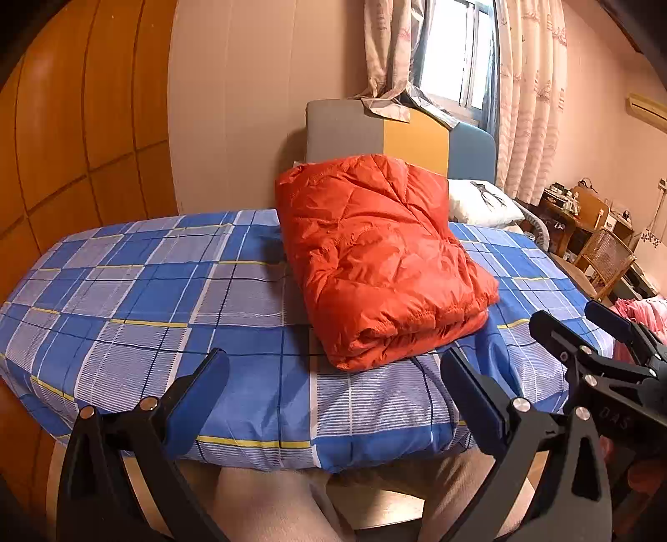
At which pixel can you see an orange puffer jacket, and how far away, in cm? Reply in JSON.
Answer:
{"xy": [384, 259], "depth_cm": 26.5}

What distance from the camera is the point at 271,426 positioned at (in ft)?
0.759

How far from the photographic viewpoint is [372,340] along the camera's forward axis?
237 mm

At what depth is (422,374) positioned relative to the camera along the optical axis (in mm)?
281

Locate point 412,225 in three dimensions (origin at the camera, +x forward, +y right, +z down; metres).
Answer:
(0.325, 0.105, -0.071)

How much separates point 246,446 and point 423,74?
1861 mm

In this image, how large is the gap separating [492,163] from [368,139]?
0.825 meters

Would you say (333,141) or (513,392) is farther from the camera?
(333,141)

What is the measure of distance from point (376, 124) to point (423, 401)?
1.254m

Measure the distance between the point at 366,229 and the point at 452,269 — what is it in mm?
114

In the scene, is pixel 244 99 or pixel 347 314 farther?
pixel 244 99

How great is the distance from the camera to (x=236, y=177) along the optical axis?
151.4cm

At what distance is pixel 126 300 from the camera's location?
0.346m

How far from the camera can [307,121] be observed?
108.6 centimetres

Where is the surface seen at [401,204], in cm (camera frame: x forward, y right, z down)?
(33.9, 9.6, -10.4)

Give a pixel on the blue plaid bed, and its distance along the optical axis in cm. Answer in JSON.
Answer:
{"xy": [145, 300], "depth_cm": 35.3}

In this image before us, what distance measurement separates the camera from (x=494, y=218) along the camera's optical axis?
97.2 centimetres

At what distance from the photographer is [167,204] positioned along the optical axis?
1388 mm
